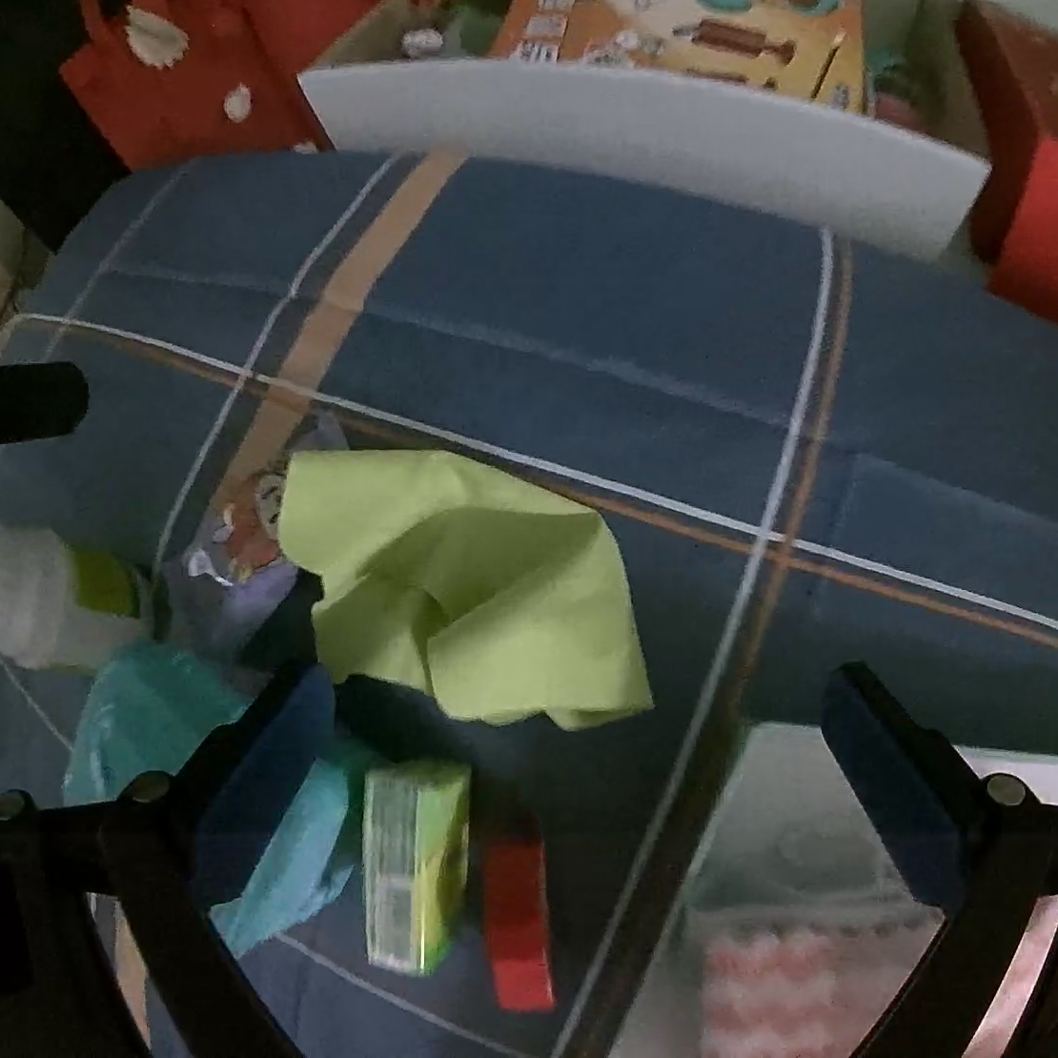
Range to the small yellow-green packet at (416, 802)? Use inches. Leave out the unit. 5.5
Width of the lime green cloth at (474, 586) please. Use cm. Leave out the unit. 10.2
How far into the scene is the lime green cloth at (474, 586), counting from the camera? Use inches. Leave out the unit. 7.2
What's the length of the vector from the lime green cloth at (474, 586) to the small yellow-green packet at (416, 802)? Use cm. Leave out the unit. 7.1
